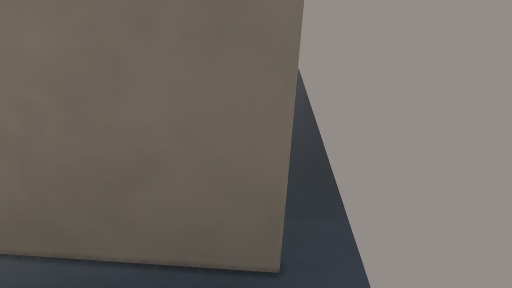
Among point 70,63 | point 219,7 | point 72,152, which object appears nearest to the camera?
point 219,7

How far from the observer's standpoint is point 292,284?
1.612 metres

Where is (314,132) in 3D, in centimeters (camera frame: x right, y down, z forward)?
(53.5, -10.5, 337.4)

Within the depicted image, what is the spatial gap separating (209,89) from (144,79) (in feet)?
0.787

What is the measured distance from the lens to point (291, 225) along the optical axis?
6.620 ft

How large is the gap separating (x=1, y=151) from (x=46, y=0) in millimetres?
649

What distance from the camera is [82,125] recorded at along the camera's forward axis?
1.429m

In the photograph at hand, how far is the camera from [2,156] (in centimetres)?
149.7

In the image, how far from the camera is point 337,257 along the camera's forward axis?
1791 mm

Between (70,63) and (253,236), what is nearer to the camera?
(70,63)

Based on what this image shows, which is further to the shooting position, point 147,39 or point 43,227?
point 43,227

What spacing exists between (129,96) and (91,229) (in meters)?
0.652

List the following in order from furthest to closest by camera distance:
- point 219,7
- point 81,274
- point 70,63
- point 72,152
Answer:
point 81,274, point 72,152, point 70,63, point 219,7

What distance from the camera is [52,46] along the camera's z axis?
131.7cm

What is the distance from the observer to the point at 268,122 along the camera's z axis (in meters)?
1.392

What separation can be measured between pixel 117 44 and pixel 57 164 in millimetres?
573

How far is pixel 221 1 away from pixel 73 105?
2.247 feet

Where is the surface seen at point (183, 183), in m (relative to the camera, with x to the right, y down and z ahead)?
(-0.296, 0.162, 1.509)

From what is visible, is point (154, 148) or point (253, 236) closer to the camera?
point (154, 148)

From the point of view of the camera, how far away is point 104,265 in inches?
65.55

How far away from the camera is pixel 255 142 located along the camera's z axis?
1.425 metres

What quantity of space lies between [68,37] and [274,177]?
0.913 meters

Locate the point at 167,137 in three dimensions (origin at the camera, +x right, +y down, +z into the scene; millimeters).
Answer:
(-344, -25, 1433)
